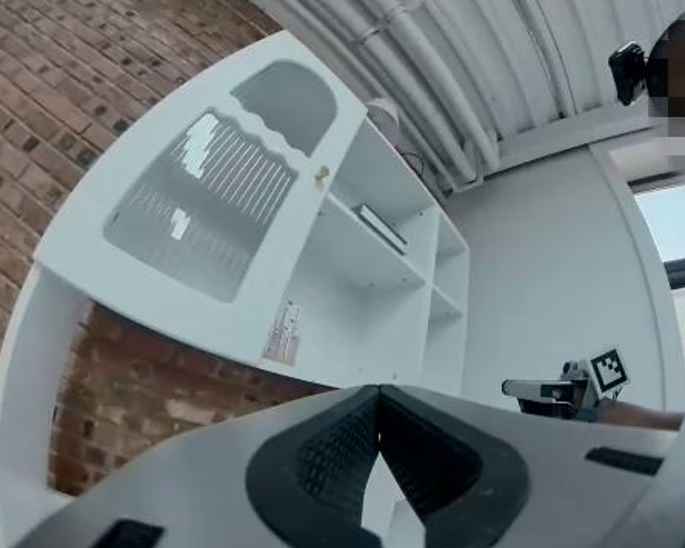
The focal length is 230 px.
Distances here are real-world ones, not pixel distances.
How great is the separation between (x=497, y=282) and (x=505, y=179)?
80.5cm

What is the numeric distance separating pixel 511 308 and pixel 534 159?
1.10 metres

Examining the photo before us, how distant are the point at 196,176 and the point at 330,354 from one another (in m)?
0.56

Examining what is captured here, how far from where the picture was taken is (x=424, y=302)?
2.019 ft

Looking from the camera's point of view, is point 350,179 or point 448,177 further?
point 448,177

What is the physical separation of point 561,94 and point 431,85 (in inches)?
33.75

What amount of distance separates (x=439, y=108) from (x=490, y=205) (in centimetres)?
72.3

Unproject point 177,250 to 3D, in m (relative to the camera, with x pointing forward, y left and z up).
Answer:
(0.262, 0.203, 0.029)

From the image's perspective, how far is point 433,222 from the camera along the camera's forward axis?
2.405 ft

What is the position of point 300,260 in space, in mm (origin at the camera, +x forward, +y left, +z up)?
(656, 117, 37)

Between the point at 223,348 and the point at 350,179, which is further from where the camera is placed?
the point at 350,179

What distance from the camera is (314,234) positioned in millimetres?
577

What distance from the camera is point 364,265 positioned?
2.132ft

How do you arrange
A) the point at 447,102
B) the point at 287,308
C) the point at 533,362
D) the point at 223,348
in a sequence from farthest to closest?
1. the point at 447,102
2. the point at 533,362
3. the point at 287,308
4. the point at 223,348

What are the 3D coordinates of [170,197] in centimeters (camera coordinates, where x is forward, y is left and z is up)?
(26.1, 22.1, 9.5)

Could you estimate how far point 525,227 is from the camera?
1.06 m

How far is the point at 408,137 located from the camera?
1255 millimetres

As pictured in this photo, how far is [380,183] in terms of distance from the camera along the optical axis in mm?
766

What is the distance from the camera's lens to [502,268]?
107.7cm

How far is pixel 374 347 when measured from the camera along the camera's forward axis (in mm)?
669

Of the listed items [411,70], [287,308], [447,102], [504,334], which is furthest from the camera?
[447,102]

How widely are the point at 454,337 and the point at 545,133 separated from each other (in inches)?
58.24

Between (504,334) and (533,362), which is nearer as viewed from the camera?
(533,362)
